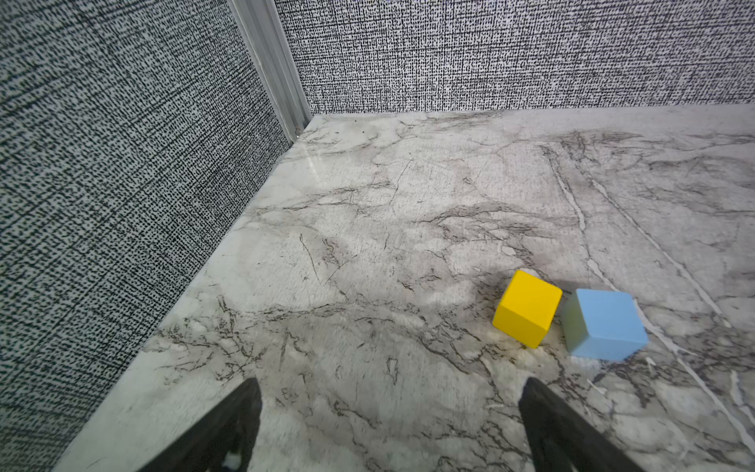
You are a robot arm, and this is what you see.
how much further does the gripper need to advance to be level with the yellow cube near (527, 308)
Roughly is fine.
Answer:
approximately 0.06 meters
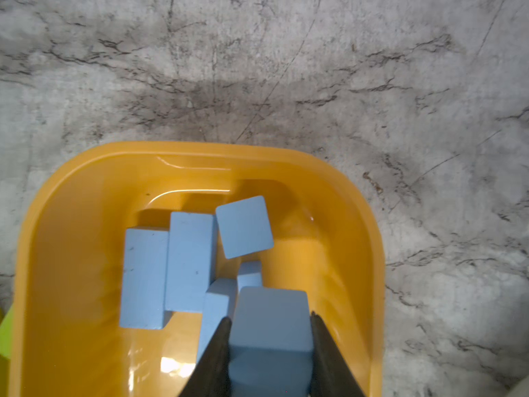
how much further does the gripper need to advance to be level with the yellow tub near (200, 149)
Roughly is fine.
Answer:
approximately 0.04 meters
